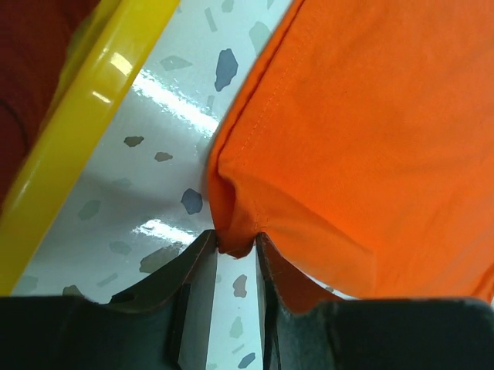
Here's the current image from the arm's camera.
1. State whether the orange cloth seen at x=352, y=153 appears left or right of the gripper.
Right!
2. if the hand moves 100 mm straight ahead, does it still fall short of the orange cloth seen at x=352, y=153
no
